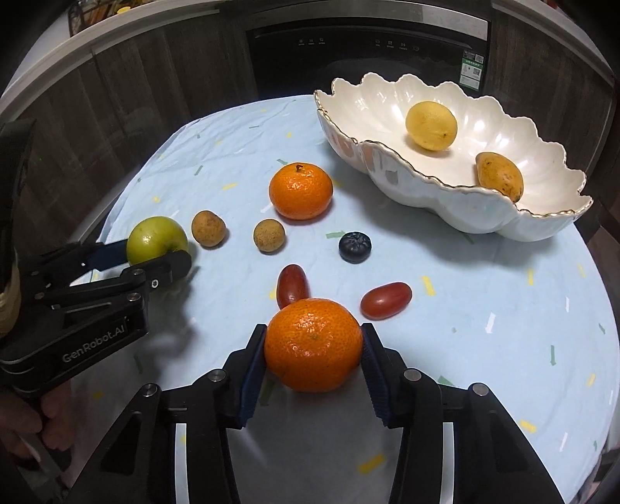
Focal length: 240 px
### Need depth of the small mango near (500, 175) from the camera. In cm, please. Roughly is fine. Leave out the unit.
14

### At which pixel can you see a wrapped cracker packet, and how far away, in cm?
wrapped cracker packet not visible

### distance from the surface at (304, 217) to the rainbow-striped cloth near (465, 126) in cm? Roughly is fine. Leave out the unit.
can't see any rainbow-striped cloth

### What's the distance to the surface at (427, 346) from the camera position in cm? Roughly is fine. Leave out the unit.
12

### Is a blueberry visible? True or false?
true

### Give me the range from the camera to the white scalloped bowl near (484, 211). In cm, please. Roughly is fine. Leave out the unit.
10

